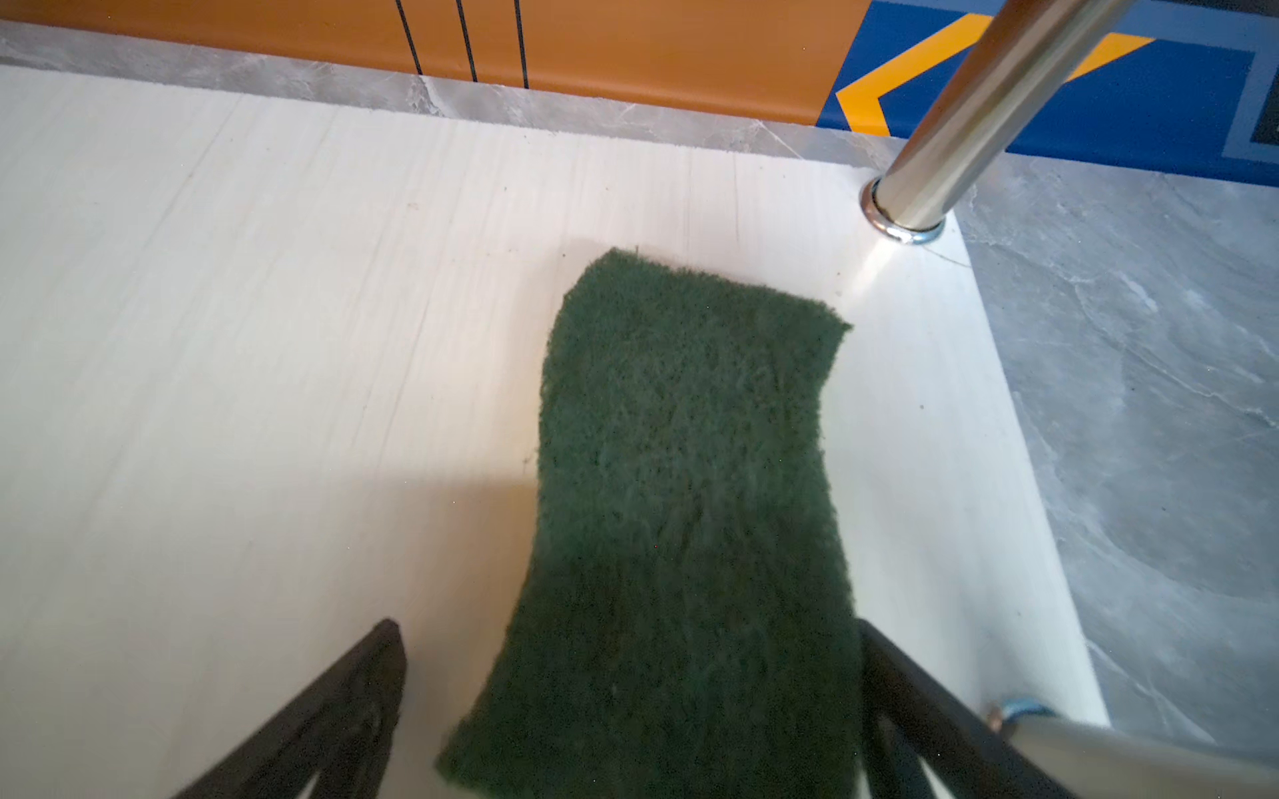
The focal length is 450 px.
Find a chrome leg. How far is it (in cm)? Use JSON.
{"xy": [970, 125], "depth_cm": 13.0}
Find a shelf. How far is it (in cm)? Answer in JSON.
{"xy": [242, 311], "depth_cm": 13.1}
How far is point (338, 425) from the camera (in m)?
0.119
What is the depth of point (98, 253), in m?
0.135
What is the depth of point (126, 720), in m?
0.091
